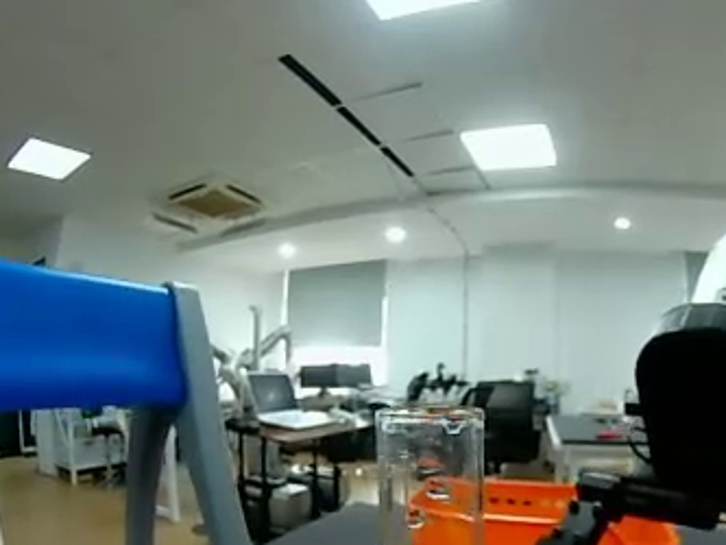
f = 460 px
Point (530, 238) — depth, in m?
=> 4.861m
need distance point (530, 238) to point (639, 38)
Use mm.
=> 3222mm
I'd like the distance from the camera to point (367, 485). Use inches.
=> 141.8in
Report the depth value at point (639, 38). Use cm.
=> 180.0cm
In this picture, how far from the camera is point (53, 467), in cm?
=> 354.1cm
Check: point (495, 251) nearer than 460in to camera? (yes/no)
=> yes
